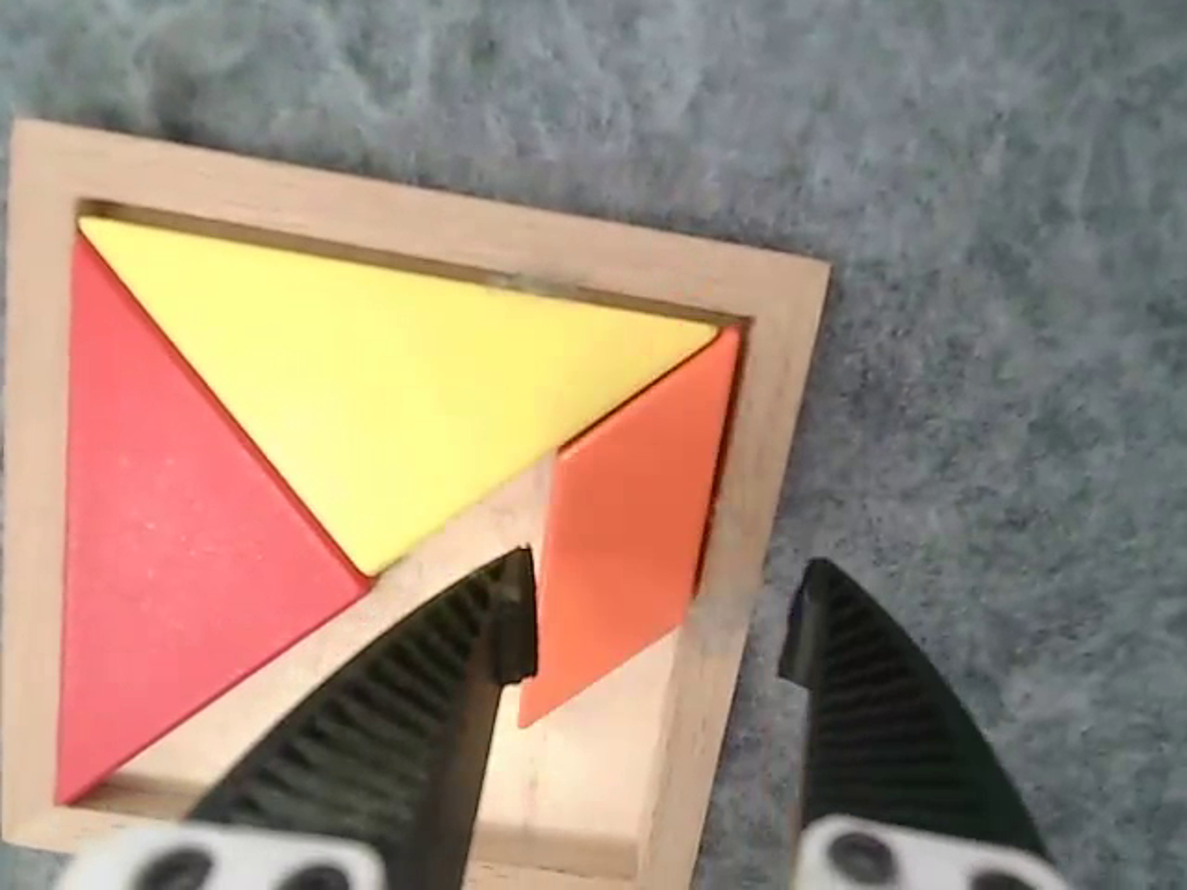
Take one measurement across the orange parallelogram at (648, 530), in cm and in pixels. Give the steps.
Physical size ~ 2.6 cm
Edge pixels: (548, 511), (705, 541)
Apparent size = sqrt((705 - 548)**2 + (541 - 511)**2) = 160 px
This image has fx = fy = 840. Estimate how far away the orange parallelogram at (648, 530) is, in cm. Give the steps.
Depth = focal length * physical size / apparent size = 840 * 2.6 / 160 = 13.7 cm
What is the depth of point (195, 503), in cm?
13.6
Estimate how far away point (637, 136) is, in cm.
13.2
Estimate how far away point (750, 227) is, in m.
0.135
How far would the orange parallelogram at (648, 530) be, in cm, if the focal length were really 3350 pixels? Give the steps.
Depth = focal length * physical size / apparent size = 3350 * 2.6 / 160 = 54.4 cm
